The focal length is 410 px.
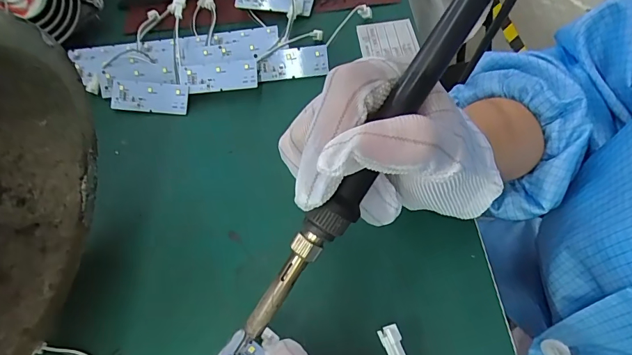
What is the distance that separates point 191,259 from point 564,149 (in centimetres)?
25.1

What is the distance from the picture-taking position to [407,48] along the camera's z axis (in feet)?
1.195

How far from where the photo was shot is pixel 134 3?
0.440 metres

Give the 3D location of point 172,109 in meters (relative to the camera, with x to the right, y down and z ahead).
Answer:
(-0.119, -0.056, 0.338)

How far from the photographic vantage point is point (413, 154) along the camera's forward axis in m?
0.156

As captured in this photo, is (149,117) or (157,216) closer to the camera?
(157,216)

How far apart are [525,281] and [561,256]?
0.095 meters

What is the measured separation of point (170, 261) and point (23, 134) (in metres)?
0.111

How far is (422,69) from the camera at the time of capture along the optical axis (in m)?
0.167

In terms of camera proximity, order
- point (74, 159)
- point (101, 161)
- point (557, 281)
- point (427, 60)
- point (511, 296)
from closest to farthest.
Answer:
point (427, 60) < point (74, 159) < point (557, 281) < point (101, 161) < point (511, 296)

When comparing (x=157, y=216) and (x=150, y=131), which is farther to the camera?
(x=150, y=131)

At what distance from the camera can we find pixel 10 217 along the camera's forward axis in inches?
9.48

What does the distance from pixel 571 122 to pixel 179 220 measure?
0.264 meters

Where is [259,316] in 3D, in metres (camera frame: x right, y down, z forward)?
(-0.025, 0.061, 0.181)

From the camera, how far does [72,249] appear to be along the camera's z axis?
25.6 cm

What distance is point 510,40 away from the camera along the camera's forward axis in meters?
1.480

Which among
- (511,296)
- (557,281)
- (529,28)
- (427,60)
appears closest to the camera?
(427,60)

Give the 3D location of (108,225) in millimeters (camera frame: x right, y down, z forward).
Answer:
(-144, 33, 283)

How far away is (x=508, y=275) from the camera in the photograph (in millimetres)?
369

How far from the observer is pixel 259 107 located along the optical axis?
1.086 feet

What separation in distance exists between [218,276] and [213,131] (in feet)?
0.387

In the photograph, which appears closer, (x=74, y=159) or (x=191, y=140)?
(x=74, y=159)

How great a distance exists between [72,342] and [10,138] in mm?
122
